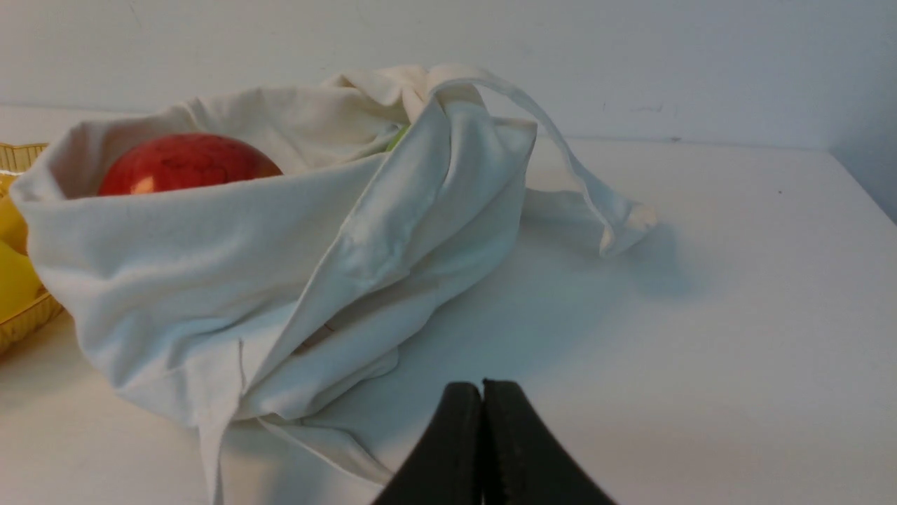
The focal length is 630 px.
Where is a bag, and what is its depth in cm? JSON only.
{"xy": [247, 290], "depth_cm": 25.5}
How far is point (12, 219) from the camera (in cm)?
37.3
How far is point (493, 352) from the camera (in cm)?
33.4
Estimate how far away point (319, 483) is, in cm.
27.0
